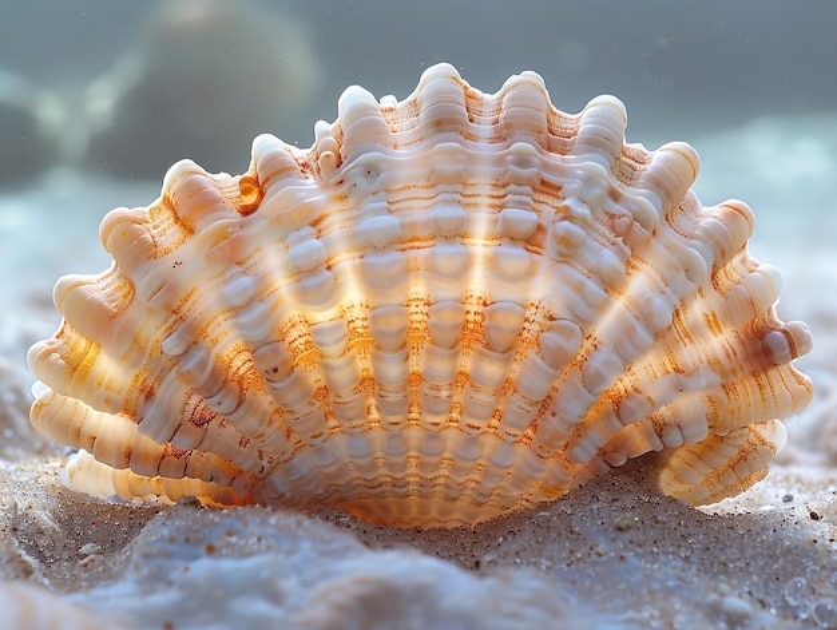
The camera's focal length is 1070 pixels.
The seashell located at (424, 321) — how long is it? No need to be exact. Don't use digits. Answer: six centimetres
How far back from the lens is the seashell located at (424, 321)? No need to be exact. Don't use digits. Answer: nine centimetres
